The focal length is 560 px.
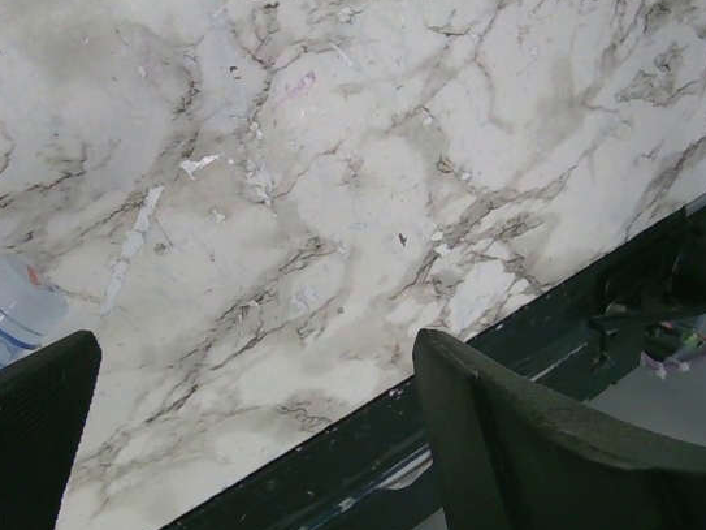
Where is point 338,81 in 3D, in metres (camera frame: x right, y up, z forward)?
(-0.008, 0.087, 0.271)

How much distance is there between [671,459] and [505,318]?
0.338m

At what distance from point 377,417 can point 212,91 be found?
222 mm

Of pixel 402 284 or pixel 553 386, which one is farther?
pixel 553 386

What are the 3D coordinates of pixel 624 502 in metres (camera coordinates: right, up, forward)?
(0.029, -0.026, 0.065)

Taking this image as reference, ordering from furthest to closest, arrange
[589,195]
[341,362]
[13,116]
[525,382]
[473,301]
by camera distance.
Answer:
[589,195] > [473,301] > [341,362] > [13,116] > [525,382]

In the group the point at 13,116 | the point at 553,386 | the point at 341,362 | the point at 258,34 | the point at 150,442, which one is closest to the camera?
the point at 13,116

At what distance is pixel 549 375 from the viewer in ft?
1.464

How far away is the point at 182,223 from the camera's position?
24.6 cm

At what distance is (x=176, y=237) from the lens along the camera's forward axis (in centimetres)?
24.7

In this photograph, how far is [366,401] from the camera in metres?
0.348

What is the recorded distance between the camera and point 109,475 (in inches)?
10.34

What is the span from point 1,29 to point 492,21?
24.0 cm

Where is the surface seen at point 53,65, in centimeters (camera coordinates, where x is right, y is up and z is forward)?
(-11.2, 7.5, 19.9)

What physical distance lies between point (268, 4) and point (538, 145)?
0.651 feet

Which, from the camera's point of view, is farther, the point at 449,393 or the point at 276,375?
the point at 276,375

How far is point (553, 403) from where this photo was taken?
0.324ft

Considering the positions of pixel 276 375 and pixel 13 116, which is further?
pixel 276 375

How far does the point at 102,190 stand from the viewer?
0.222 m

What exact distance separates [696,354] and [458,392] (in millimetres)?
546

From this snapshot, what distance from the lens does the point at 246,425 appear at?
0.990 feet

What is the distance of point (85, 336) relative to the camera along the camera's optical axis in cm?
13.4

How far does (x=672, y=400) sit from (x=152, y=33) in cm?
57.7
